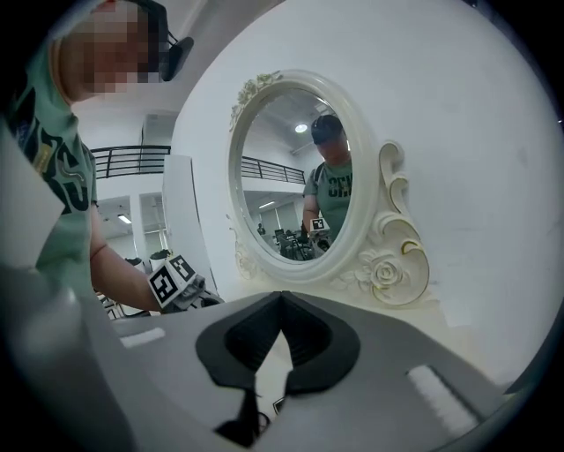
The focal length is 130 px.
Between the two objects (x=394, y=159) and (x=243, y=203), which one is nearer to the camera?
(x=394, y=159)

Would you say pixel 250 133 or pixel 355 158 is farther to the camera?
pixel 250 133

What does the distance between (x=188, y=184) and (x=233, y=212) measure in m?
0.89

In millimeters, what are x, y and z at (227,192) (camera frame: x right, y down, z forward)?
(-229, -138, 530)

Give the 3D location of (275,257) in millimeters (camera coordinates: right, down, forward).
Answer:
(-25, 112, 465)

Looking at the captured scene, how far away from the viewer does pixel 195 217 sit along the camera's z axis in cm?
106.4

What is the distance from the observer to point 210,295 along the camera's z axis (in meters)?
0.26

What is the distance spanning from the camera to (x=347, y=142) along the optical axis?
0.732ft

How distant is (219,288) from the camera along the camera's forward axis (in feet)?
3.26

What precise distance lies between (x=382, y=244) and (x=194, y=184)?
138.3cm

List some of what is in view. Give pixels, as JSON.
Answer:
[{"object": "ornate oval mirror", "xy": [295, 177]}]

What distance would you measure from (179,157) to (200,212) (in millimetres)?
602

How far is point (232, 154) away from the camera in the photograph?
502 mm

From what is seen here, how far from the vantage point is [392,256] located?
0.670 ft

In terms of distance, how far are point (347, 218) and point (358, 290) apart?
16.7cm

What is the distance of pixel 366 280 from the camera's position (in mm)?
244

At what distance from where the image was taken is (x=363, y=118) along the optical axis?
0.19 m

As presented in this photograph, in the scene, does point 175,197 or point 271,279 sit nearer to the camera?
point 271,279
